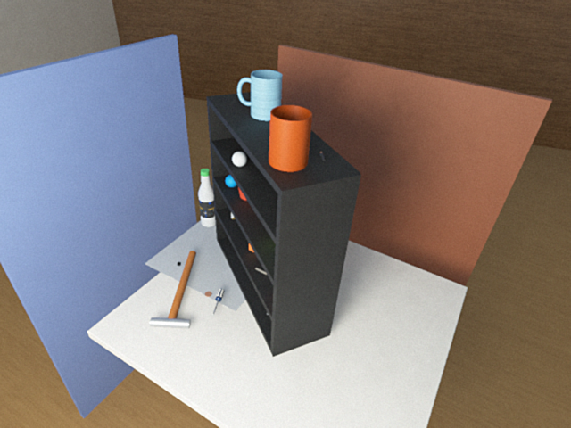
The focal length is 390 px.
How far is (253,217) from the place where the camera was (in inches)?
43.39

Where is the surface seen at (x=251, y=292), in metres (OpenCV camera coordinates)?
(-0.107, 0.244, 1.221)

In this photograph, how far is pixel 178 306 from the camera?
115.9 cm

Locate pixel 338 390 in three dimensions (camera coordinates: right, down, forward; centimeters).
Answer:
(13.5, 44.9, 99.5)

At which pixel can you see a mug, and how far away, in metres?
[262, 93], 0.961 metres

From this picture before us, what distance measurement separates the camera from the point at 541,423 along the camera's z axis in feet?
5.909

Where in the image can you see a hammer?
(177,300)

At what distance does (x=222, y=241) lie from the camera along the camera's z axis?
1408 mm

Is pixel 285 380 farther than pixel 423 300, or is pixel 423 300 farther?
pixel 423 300

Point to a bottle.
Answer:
[206, 200]

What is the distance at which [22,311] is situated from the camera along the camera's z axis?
215.1cm

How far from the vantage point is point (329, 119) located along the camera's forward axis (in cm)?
150.5

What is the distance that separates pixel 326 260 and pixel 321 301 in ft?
0.479

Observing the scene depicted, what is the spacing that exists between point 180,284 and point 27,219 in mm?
495

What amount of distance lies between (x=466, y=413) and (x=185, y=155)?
5.722 ft

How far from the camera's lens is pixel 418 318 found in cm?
119.3

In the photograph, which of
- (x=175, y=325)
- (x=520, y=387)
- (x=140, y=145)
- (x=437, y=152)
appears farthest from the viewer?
(x=520, y=387)

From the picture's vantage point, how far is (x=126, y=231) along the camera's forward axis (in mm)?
1547

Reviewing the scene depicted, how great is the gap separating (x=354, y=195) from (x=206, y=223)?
795 mm
